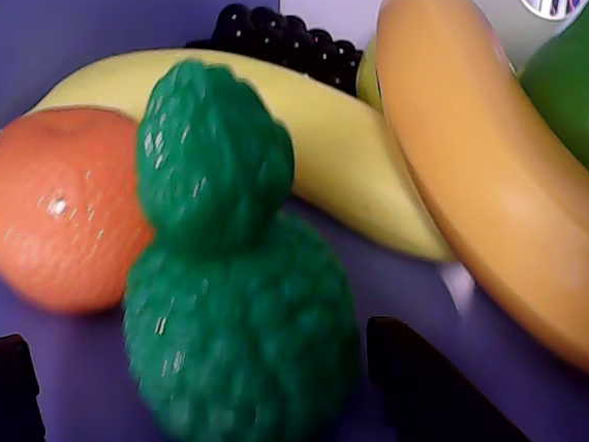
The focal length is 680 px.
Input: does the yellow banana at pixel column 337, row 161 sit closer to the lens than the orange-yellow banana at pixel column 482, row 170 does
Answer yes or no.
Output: no
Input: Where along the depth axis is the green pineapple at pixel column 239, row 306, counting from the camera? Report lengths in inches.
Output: The camera is 4.2in from the green pineapple at pixel column 239, row 306.
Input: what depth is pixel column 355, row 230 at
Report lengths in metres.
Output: 0.187m.
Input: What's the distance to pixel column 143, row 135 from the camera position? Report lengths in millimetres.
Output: It's 103mm away.
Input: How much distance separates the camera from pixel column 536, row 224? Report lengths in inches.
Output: 5.3in.
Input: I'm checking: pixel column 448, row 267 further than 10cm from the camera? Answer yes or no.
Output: yes
